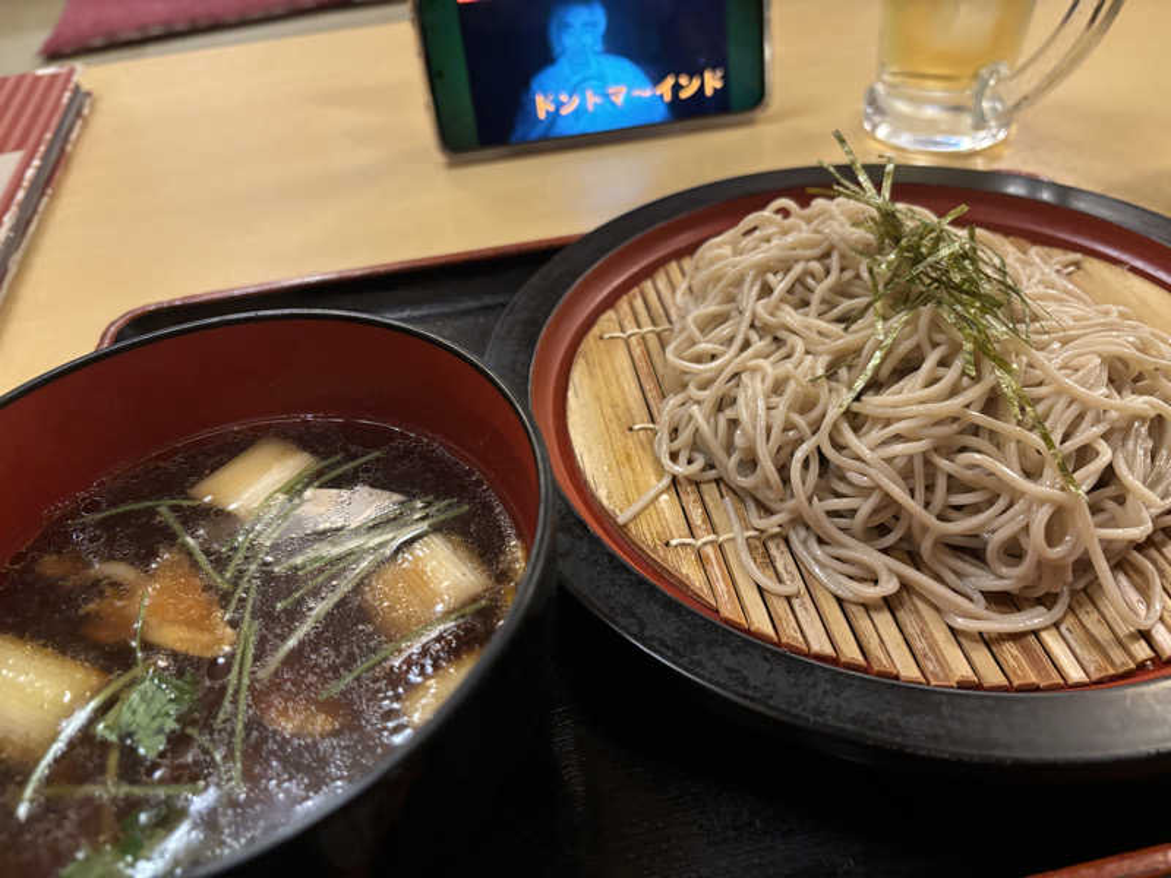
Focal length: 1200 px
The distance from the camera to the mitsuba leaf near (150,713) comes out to 27.8cm.
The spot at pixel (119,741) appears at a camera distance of 27.3cm.
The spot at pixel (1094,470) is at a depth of 39.8cm.
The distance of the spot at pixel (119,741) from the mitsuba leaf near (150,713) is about 0.9cm.
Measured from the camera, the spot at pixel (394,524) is 31.4cm away.
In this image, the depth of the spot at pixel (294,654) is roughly 28.7cm.
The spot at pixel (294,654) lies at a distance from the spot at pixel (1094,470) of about 26.5cm.
